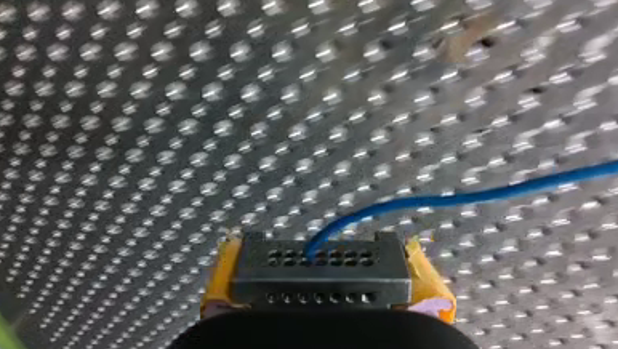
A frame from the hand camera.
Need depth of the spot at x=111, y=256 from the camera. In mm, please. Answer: roughly 335 mm
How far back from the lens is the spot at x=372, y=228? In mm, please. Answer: roughly 254 mm
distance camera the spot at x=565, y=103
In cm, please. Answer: roughly 19 cm
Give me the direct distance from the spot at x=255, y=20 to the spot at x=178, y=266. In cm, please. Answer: roughly 18 cm
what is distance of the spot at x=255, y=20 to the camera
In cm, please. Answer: roughly 20 cm
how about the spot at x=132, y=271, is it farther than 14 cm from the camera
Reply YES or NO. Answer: YES
